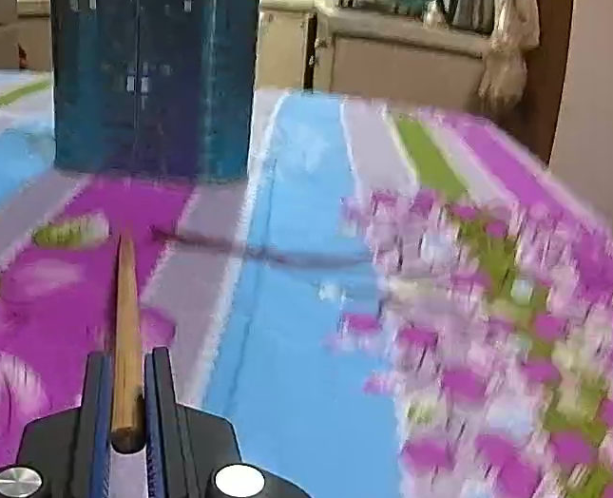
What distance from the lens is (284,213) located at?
1.227 feet

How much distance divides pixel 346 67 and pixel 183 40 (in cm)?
127.7

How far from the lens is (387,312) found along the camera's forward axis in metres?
0.28

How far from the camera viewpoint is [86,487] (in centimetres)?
7.0

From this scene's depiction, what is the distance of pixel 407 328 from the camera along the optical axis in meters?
0.27

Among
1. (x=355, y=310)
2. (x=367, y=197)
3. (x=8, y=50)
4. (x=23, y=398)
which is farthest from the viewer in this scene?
(x=8, y=50)

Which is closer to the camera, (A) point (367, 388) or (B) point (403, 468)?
(B) point (403, 468)

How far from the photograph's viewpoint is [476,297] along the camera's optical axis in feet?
0.98

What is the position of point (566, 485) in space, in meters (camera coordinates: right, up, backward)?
(0.099, -0.082, -0.184)

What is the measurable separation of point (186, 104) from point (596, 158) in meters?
1.32

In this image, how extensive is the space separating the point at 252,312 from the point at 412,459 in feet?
0.34

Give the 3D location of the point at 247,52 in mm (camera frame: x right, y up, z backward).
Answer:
(-36, 132, -382)

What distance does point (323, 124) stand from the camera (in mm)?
610

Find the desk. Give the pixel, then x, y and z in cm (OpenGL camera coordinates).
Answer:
(552, 422), at (10.3, -6.8, -21.5)

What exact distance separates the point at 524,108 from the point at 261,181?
3.967 feet

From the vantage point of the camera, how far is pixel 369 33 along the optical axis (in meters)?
1.53

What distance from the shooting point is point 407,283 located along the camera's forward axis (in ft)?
1.00

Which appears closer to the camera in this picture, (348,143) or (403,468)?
(403,468)
